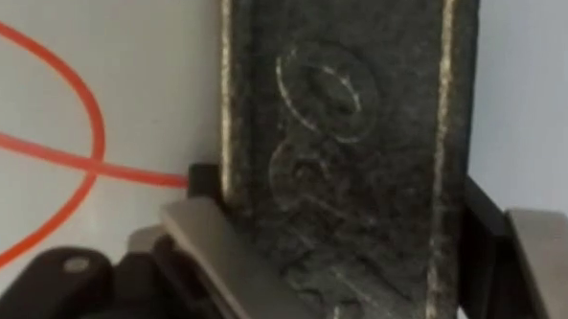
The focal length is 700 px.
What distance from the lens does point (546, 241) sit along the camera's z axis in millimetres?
131

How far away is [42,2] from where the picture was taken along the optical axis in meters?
0.15

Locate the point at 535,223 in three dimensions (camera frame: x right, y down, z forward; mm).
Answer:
(47, 12, 142)

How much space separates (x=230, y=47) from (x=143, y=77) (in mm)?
36

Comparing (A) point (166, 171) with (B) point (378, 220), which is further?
(A) point (166, 171)

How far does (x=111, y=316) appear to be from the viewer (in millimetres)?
111

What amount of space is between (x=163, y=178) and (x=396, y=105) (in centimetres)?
6.1

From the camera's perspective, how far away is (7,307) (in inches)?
3.95

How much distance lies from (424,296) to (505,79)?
8.3 centimetres

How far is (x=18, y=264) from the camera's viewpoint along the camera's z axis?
0.16 meters

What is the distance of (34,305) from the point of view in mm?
102

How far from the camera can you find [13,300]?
0.10 metres

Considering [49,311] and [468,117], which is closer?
[49,311]

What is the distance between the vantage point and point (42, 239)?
160mm

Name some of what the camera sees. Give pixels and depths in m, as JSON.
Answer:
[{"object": "dark whiteboard eraser", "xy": [349, 48], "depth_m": 0.135}]

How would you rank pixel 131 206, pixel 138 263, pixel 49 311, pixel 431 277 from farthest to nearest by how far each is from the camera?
pixel 131 206 → pixel 431 277 → pixel 138 263 → pixel 49 311

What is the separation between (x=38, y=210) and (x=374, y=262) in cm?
7.6

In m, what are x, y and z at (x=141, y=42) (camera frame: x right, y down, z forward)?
(-0.033, -0.027, 0.160)
